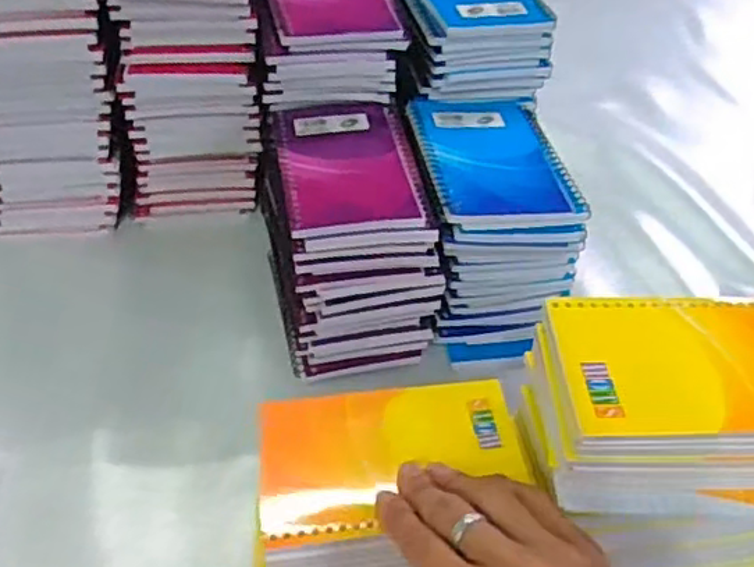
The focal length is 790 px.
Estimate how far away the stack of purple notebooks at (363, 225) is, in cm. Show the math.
Edge pixels: (329, 104), (375, 370)
Actual size: about 18.6 cm
Size in the image = sqrt((375 - 329)^2 + (370 - 104)^2) = 270 px
Distance = focal length * actual size / size in the image = 790 * 18.6 / 270 = 54.4 cm
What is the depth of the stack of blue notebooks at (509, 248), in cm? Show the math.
Edge pixels: (483, 101), (519, 358)
Actual size: about 18.4 cm
Size in the image = sqrt((519 - 483)^2 + (358 - 101)^2) = 260 px
Distance = focal length * actual size / size in the image = 790 * 18.4 / 260 = 55.9 cm
